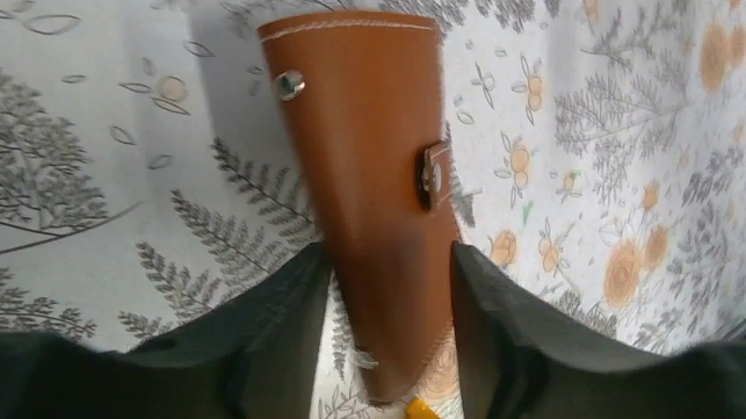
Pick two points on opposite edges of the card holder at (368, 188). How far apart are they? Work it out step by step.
True span ≈ 11.3 cm
Opposite edges: (346, 10), (384, 404)
Span in pixels = √((384 - 346)² + (404 - 10)²) = 396 px
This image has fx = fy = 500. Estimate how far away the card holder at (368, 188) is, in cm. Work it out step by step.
Depth = focal length · true span / span in pixels = 500 · 11.3 / 396 = 14.3 cm
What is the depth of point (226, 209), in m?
0.16
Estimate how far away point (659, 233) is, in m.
0.33
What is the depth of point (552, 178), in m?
0.26
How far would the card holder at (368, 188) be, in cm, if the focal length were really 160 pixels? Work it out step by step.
Depth = focal length · true span / span in pixels = 160 · 11.3 / 396 = 4.6 cm
